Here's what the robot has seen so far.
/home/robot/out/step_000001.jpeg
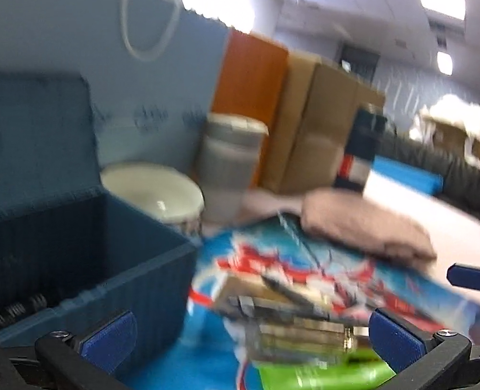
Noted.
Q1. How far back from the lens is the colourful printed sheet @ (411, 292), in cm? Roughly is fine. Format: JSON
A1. {"value_cm": 44}

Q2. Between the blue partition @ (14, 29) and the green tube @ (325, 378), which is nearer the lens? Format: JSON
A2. {"value": "blue partition"}

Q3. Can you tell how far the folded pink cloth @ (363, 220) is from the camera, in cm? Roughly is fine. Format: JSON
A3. {"value_cm": 54}

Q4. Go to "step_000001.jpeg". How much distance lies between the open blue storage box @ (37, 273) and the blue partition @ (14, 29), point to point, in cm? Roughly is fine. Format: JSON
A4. {"value_cm": 19}

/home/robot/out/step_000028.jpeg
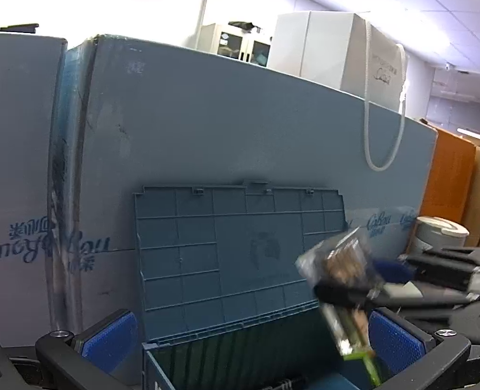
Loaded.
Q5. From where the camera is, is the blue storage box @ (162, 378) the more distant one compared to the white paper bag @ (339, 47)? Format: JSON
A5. {"value": false}

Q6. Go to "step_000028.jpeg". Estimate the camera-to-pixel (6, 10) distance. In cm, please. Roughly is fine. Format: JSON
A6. {"value_cm": 258}

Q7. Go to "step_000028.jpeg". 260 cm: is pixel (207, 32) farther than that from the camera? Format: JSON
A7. {"value": true}

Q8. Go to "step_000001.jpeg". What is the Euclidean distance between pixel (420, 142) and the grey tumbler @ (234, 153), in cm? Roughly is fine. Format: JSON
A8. {"value_cm": 142}

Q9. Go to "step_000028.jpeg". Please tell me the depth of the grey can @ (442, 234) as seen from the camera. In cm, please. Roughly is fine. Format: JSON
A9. {"value_cm": 43}

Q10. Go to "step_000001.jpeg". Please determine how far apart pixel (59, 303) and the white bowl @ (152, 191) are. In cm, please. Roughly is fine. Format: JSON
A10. {"value_cm": 14}

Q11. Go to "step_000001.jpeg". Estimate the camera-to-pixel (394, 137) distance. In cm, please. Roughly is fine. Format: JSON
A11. {"value_cm": 158}

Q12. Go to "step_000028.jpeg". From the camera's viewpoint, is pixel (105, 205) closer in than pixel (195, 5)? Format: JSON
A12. {"value": true}

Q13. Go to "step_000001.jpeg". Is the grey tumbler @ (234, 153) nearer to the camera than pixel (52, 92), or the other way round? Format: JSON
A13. {"value": "pixel (52, 92)"}

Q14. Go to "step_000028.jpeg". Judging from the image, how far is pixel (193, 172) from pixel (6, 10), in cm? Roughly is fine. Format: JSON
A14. {"value_cm": 371}

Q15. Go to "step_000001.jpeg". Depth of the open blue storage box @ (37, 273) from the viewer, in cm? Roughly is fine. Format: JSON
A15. {"value_cm": 24}

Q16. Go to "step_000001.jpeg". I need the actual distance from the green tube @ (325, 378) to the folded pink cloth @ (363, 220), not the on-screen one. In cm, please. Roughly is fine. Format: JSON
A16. {"value_cm": 33}

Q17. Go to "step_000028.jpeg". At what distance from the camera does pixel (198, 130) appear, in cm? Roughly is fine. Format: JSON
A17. {"value_cm": 24}

